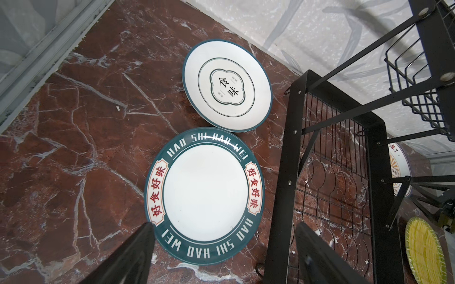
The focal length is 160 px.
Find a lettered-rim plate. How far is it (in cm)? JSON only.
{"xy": [212, 251], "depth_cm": 24.2}
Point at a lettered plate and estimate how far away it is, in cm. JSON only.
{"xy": [204, 192], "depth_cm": 27.1}
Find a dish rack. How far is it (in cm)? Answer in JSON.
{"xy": [340, 139], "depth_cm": 44.9}
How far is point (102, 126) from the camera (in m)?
0.25
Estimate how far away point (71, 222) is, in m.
0.21
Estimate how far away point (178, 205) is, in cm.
25.0
